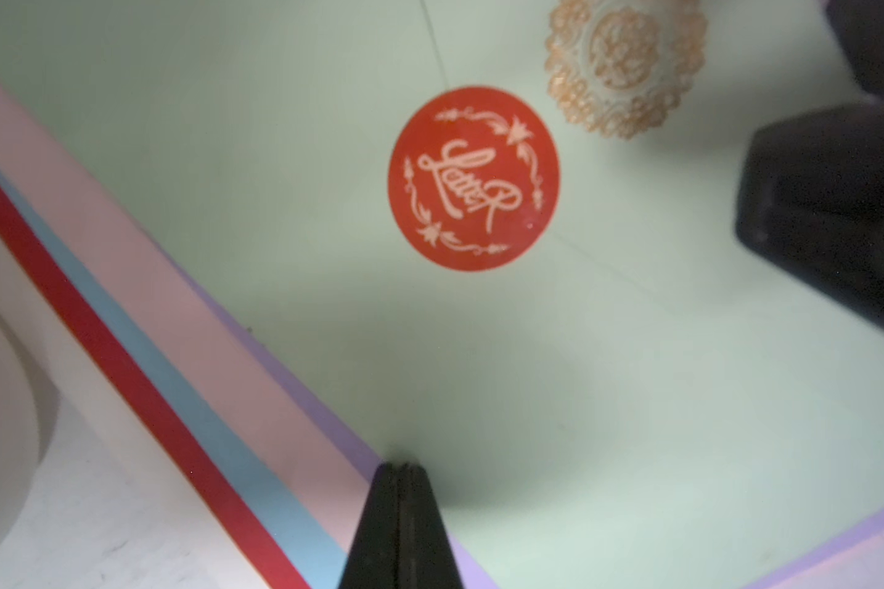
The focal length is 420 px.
estimated width of the round red seal: 0.033 meters
the round red seal distance from viewpoint: 0.078 meters
